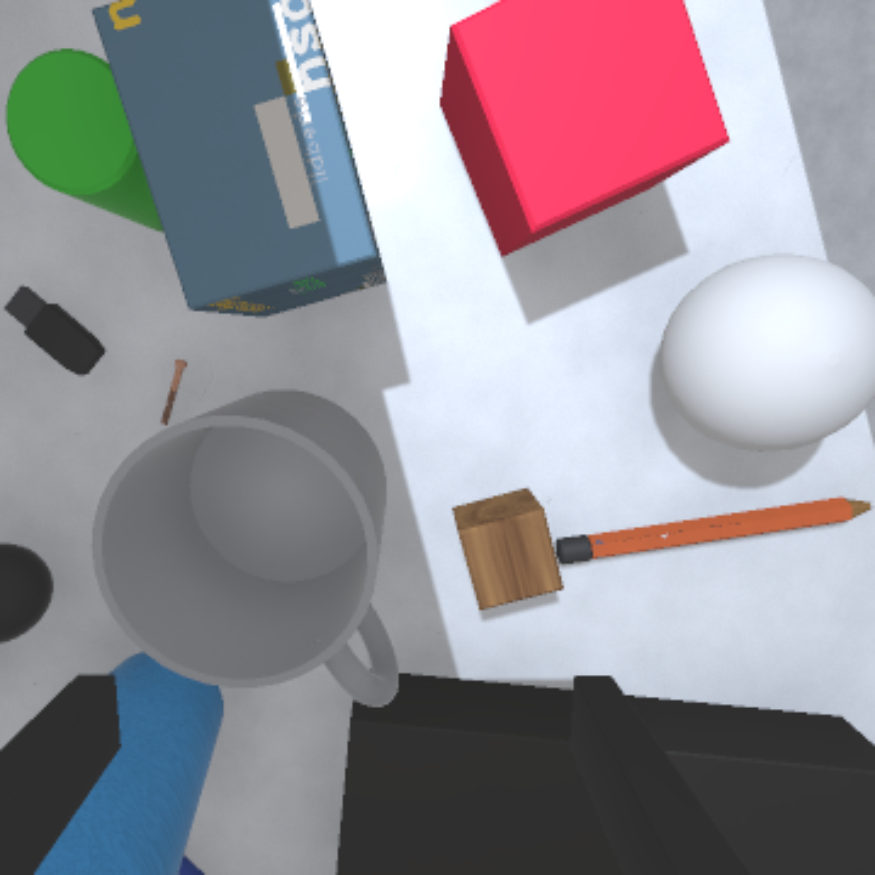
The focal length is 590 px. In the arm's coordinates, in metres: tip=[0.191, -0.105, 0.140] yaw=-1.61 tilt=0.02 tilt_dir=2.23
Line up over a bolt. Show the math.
Bolt: at (173, 390)
Spot straight below the gripper: (368, 574)
Offset right in the image: about -0.083 m
Offset up in the image: about 0.048 m
Image right, in the arm's axes = (cos(yaw), sin(yaw)) = (cos(-1.61), sin(-1.61)) = (-0.039, -0.999)
Image up, in the arm's axes = (-sin(yaw), cos(yaw)) = (0.999, -0.039)
Move = offset right * image right + offset up * image up = -0.083 * (-0.039, -0.999) + 0.048 * (0.999, -0.039) = (0.051, 0.081) m
Target = tip + move = (0.191, -0.105) + (0.051, 0.081) = (0.242, -0.024) m
Length of the move = sqrt(0.051^2 + 0.081^2) = 0.096 m
Lined up already (within 0.02 m)? 0.096 >= 0.02, so no
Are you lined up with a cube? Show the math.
Cube: at (506, 548)
Spot straight below the gripper: (368, 574)
Offset right in the image: about 0.048 m
Offset up in the image: about -0.008 m (as if seen from straight overhead; perspective puts the point's pixel above the landing spot)
Image right, in the arm's axes = (cos(yaw), sin(yaw)) = (cos(-1.61), sin(-1.61)) = (-0.039, -0.999)
Image up, in the arm's axes = (-sin(yaw), cos(yaw)) = (0.999, -0.039)
Move = offset right * image right + offset up * image up = 0.048 * (-0.039, -0.999) + (-0.008) * (0.999, -0.039) = (-0.010, -0.048) m
Target = tip + move = (0.191, -0.105) + (-0.010, -0.048) = (0.181, -0.153) m
Length of the move = sqrt((-0.010)^2 + (-0.048)^2) = 0.049 m
Lined up (within 0.02 m)? 0.049 >= 0.02, so no
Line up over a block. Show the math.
Block: at (574, 108)
Spot straight below the gripper: (368, 574)
Offset right in the image: about 0.059 m
Offset up in the image: about 0.132 m
Image right, in the arm's axes = (cos(yaw), sin(yaw)) = (cos(-1.61), sin(-1.61)) = (-0.039, -0.999)
Image up, in the arm's axes = (-sin(yaw), cos(yaw)) = (0.999, -0.039)
Move = offset right * image right + offset up * image up = 0.059 * (-0.039, -0.999) + 0.132 * (0.999, -0.039) = (0.130, -0.064) m
Target = tip + move = (0.191, -0.105) + (0.130, -0.064) = (0.321, -0.169) m
Length of the move = sqrt(0.130^2 + (-0.064)^2) = 0.145 m
Lined up already (within 0.02 m)? 0.145 >= 0.02, so no
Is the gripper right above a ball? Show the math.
Ball: at (774, 353)
Spot straight below the gripper: (368, 574)
Offset right in the image: about 0.121 m
Offset up in the image: about 0.065 m
Image right, in the arm's axes = (cos(yaw), sin(yaw)) = (cos(-1.61), sin(-1.61)) = (-0.039, -0.999)
Image up, in the arm's axes = (-sin(yaw), cos(yaw)) = (0.999, -0.039)
Move = offset right * image right + offset up * image up = 0.121 * (-0.039, -0.999) + 0.065 * (0.999, -0.039) = (0.060, -0.123) m
Target = tip + move = (0.191, -0.105) + (0.060, -0.123) = (0.251, -0.228) m
Length of the move = sqrt(0.060^2 + (-0.123)^2) = 0.137 m
Lined up (within 0.02 m)? 0.137 >= 0.02, so no
